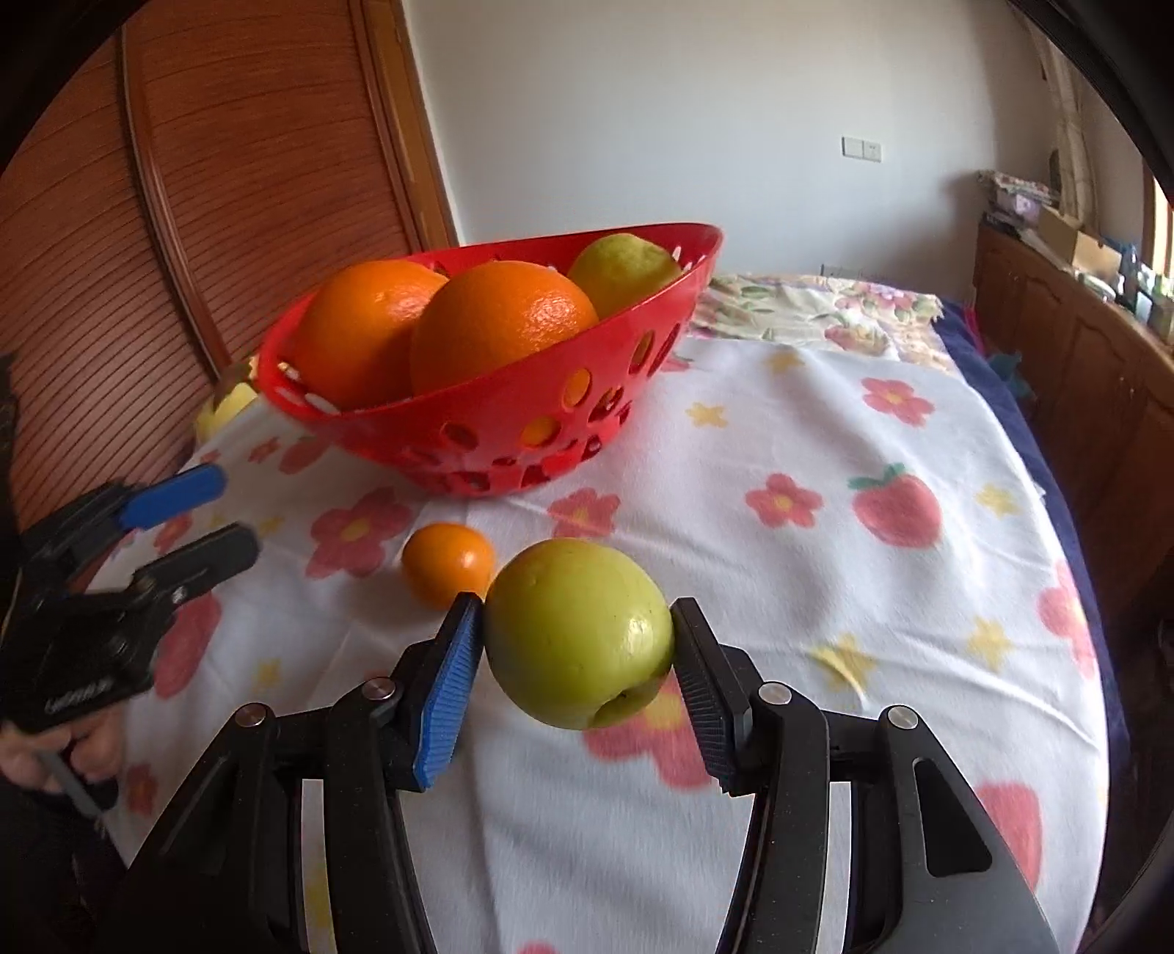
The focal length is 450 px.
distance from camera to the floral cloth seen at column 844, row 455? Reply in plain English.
Relative to the camera, the floral cloth seen at column 844, row 455 sits at a depth of 20.5 cm.

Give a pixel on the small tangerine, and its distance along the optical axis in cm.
column 447, row 561, 16.1 cm

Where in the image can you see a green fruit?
column 623, row 264

